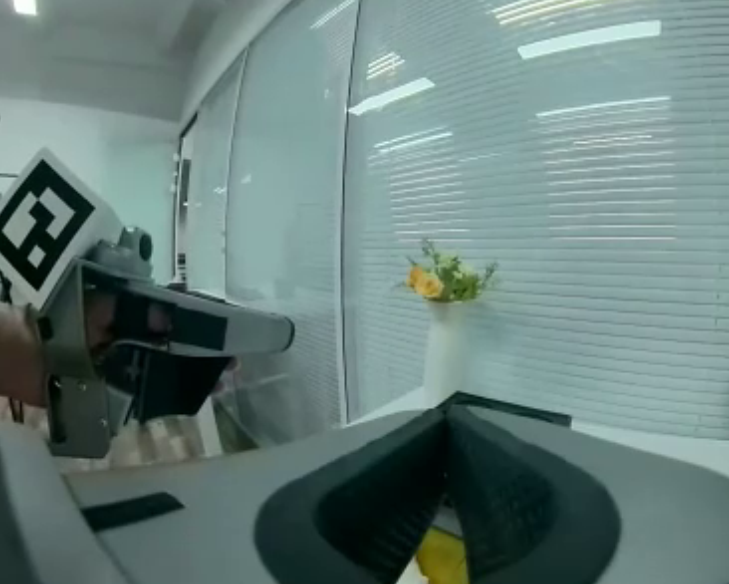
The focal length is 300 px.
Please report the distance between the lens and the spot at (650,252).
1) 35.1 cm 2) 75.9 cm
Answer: 1) 35.1 cm
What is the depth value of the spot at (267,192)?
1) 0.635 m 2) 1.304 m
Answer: 2) 1.304 m
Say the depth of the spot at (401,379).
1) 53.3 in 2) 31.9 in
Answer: 2) 31.9 in
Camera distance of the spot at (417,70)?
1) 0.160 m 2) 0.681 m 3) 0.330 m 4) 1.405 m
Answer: 2) 0.681 m
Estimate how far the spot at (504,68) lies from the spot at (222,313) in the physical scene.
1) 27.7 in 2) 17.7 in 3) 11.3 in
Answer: 1) 27.7 in
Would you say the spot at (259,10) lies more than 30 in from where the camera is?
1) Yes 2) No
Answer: 1) Yes
